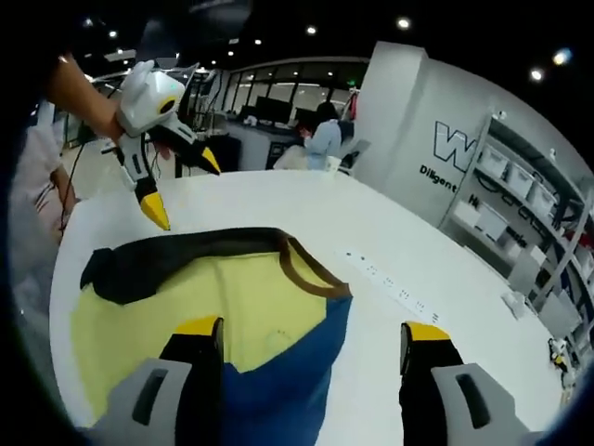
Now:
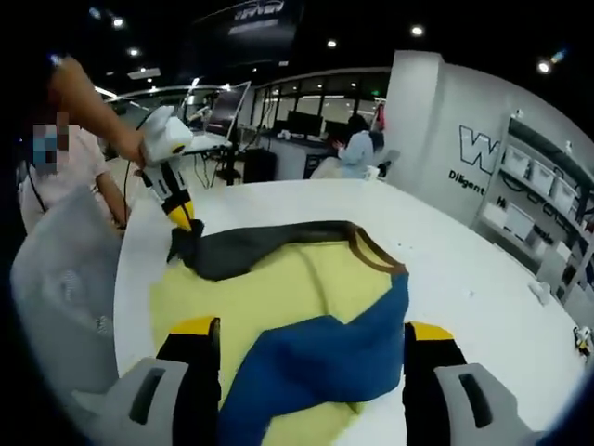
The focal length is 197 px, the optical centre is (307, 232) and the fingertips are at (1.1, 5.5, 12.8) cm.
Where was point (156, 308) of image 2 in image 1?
[74, 338]
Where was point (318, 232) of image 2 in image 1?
[240, 243]
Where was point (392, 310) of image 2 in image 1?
[320, 351]
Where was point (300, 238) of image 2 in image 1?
[218, 250]
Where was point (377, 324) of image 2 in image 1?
[296, 372]
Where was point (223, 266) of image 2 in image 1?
[129, 286]
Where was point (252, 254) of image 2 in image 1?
[162, 270]
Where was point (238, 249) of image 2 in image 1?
[148, 264]
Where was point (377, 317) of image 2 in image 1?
[298, 360]
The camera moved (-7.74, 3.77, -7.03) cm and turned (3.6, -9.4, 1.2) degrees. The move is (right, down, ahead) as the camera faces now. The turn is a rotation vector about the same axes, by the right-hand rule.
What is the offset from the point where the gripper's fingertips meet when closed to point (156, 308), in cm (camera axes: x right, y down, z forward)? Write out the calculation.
In image 1: (74, 338)
Lens distortion: too large to triangulate
Depth by eye ≈ 19.0 cm
Right of the camera ≈ -20.3 cm
Down from the camera ≈ 10.3 cm
Offset = (right, down, depth) - fingertips = (-20.3, 10.3, 19.0) - (1.1, 5.5, 12.8) = (-21.4, 4.8, 6.2) cm
Between the fingers? no
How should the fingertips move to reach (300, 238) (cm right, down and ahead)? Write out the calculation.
In image 1: (218, 250)
Lens distortion: too large to triangulate
Depth by eye ≈ 37.5 cm
Right of the camera ≈ -1.5 cm
Down from the camera ≈ 1.2 cm
Offset = (right, down, depth) - fingertips = (-1.5, 1.2, 37.5) - (1.1, 5.5, 12.8) = (-2.6, -4.3, 24.7) cm
Between the fingers? no
